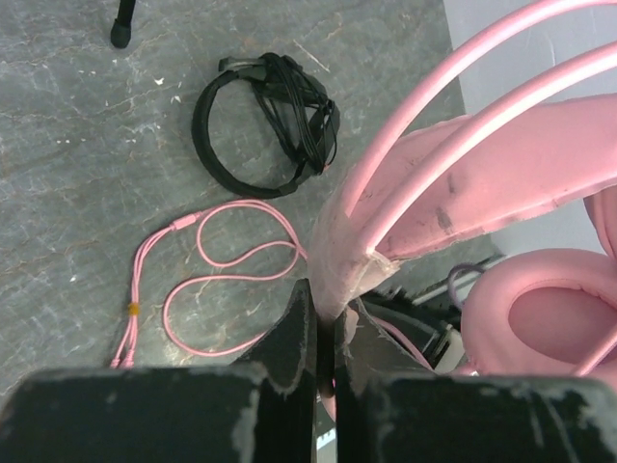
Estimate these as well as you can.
The distance between the lens and the pink headphones at pixel column 575, row 313 is 22 cm.
The width of the black headphones at pixel column 274, row 74 is 16 cm.
The distance from the ear cup at pixel column 552, row 298 to the black headphones at pixel column 274, row 74 is 39 cm.
